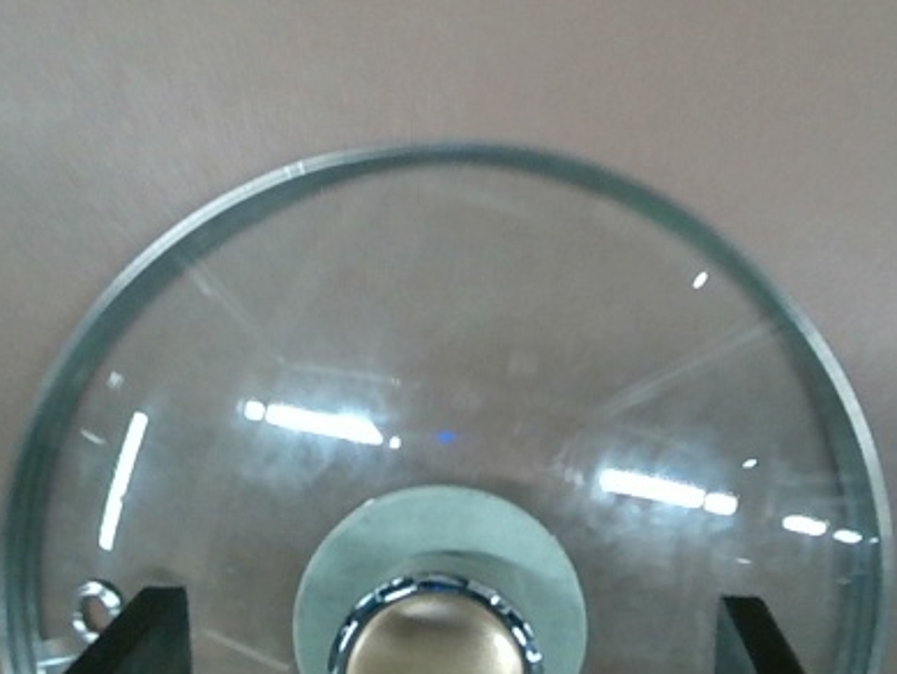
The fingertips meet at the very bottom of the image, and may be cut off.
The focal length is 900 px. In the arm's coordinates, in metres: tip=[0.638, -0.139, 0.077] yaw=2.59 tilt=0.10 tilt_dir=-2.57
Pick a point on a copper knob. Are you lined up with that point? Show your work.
Copper knob: pixel (434, 672)
Going straight down, the gripper lands at: (455, 619)
Gap right in the picture ≈ -0.005 m
Gap up in the picture ≈ -0.011 m
Picture right, in the arm's axes = (cos(yaw), sin(yaw)) = (cos(2.59), sin(2.59)) = (-0.852, 0.524)
Picture up, in the arm's axes = (-sin(yaw), cos(yaw)) = (-0.524, -0.852)
Move = gap right * picture right + gap up * picture up = -0.005 * (-0.852, 0.524) + (-0.011) * (-0.524, -0.852) = (0.010, 0.007) m
Target = tip + move = (0.638, -0.139) + (0.010, 0.007) = (0.648, -0.132) m
Length of the move = sqrt(0.010^2 + 0.007^2) = 0.012 m
Lined up (within 0.02 m)? 0.012 < 0.02, so yes
